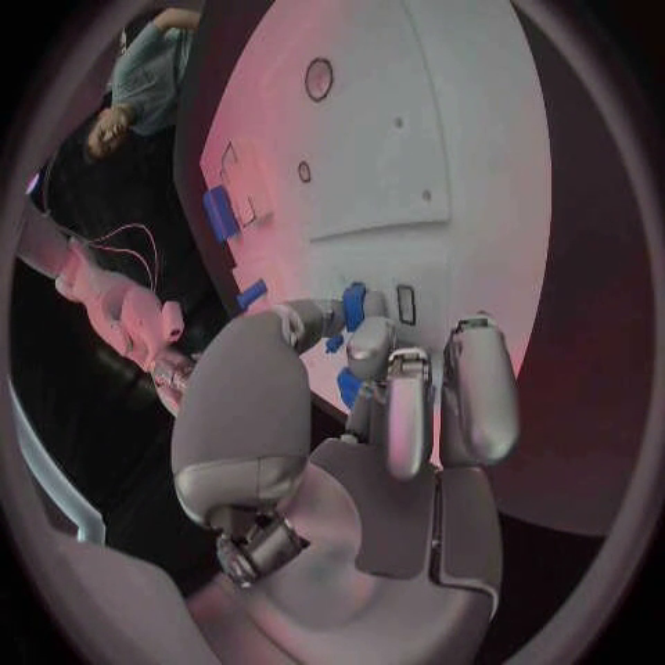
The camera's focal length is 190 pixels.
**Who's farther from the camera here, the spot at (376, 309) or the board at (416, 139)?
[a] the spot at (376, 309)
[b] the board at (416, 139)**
a

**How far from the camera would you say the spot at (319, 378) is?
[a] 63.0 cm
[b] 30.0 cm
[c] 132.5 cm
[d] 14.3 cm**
b

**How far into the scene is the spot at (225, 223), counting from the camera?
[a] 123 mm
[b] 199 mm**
b

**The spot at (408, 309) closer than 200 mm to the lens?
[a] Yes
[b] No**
a

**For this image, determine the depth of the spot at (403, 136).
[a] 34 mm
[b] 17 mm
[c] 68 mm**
c

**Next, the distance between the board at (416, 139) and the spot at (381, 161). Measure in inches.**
0.8 in

